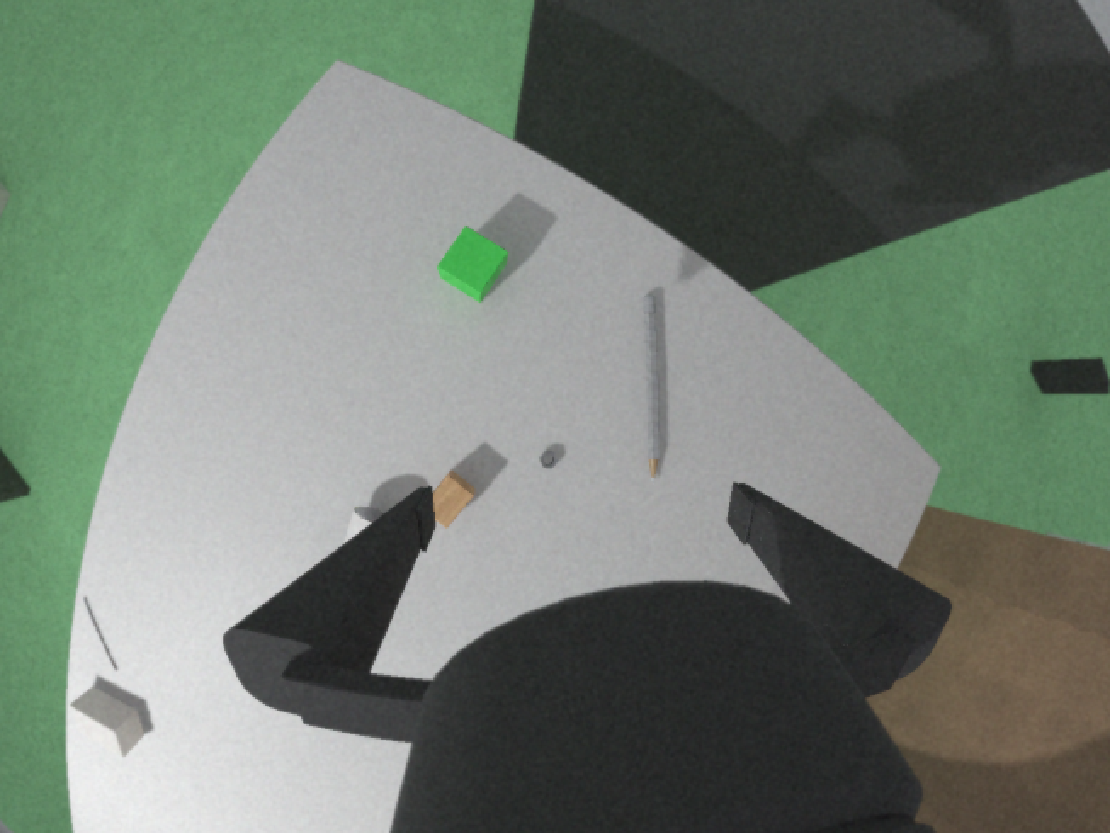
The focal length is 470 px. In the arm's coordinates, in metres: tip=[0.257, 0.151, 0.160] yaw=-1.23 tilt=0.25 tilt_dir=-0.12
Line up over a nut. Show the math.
Nut: at (544, 454)
Spot straight below the gripper: (544, 459)
Gap right in the image ~ -0.001 m
Gap up in the image ~ 0.003 m
Image right, in the arm's axes = (cos(yaw), sin(yaw)) = (cos(-1.23), sin(-1.23)) = (0.334, -0.942)
Image up, in the arm's axes = (-sin(yaw), cos(yaw)) = (0.942, 0.334)
Move = gap right * image right + gap up * image up = -0.001 * (0.334, -0.942) + 0.003 * (0.942, 0.334) = (0.002, 0.002) m
Target = tip + move = (0.257, 0.151) + (0.002, 0.002) = (0.259, 0.153) m
Distance to move = sqrt(0.002**2 + 0.002**2) = 0.003 m
Lined up before the move (within 0.02 m)? 0.003 < 0.02, so yes
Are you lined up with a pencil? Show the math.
Pencil: at (651, 383)
Spot straight below the gripper: (544, 459)
Gap right in the image ~ 0.065 m
Gap up in the image ~ 0.045 m
Image right, in the arm's axes = (cos(yaw), sin(yaw)) = (cos(-1.23), sin(-1.23)) = (0.334, -0.942)
Image up, in the arm's axes = (-sin(yaw), cos(yaw)) = (0.942, 0.334)
Move = gap right * image right + gap up * image up = 0.065 * (0.334, -0.942) + 0.045 * (0.942, 0.334) = (0.064, -0.046) m
Target = tip + move = (0.257, 0.151) + (0.064, -0.046) = (0.321, 0.105) m
Distance to move = sqrt(0.064**2 + (-0.046)**2) = 0.079 m
Lined up (within 0.02 m)? 0.079 >= 0.02, so no
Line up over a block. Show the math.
Block: at (451, 497)
Spot straight below the gripper: (544, 459)
Gap right in the image ~ -0.054 m
Gap up in the image ~ -0.018 m
Image right, in the arm's axes = (cos(yaw), sin(yaw)) = (cos(-1.23), sin(-1.23)) = (0.334, -0.942)
Image up, in the arm's axes = (-sin(yaw), cos(yaw)) = (0.942, 0.334)
Move = gap right * image right + gap up * image up = -0.054 * (0.334, -0.942) + (-0.018) * (0.942, 0.334) = (-0.035, 0.045) m
Target = tip + move = (0.257, 0.151) + (-0.035, 0.045) = (0.222, 0.196) m
Distance to move = sqrt((-0.035)**2 + 0.045**2) = 0.057 m
Lined up before the move (within 0.02 m)? 0.057 >= 0.02, so no
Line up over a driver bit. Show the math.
Driver bit: at (99, 634)
Spot straight below the gripper: (544, 459)
Gap right in the image ~ -0.373 m
Gap up in the image ~ -0.163 m
Image right, in the arm's axes = (cos(yaw), sin(yaw)) = (cos(-1.23), sin(-1.23)) = (0.334, -0.942)
Image up, in the arm's axes = (-sin(yaw), cos(yaw)) = (0.942, 0.334)
Move = gap right * image right + gap up * image up = -0.373 * (0.334, -0.942) + (-0.163) * (0.942, 0.334) = (-0.278, 0.297) m
Target = tip + move = (0.257, 0.151) + (-0.278, 0.297) = (-0.021, 0.448) m
Distance to move = sqrt((-0.278)**2 + 0.297**2) = 0.407 m
Lined up before the move (within 0.02 m)? 0.407 >= 0.02, so no
